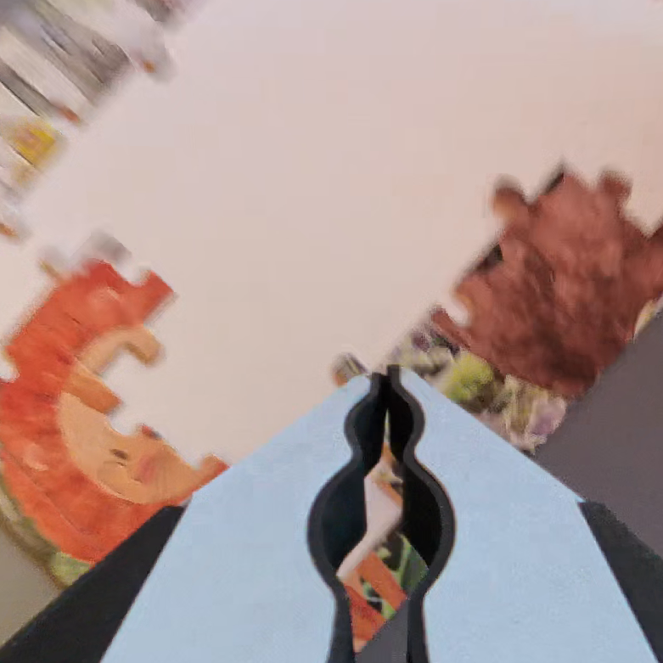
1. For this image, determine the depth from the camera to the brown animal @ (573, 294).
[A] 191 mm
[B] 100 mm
[A] 191 mm
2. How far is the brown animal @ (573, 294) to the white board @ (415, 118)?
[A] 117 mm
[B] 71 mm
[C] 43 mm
[B] 71 mm
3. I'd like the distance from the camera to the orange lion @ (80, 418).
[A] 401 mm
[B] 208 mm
[B] 208 mm
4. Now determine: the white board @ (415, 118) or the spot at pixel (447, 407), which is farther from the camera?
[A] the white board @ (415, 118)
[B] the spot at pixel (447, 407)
[A] the white board @ (415, 118)
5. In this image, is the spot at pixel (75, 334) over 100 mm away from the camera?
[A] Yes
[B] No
[A] Yes
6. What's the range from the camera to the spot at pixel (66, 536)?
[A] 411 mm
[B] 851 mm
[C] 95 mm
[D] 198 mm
[D] 198 mm
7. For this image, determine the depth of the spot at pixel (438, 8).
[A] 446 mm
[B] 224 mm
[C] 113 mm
[B] 224 mm
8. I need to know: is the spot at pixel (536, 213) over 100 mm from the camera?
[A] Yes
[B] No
[A] Yes
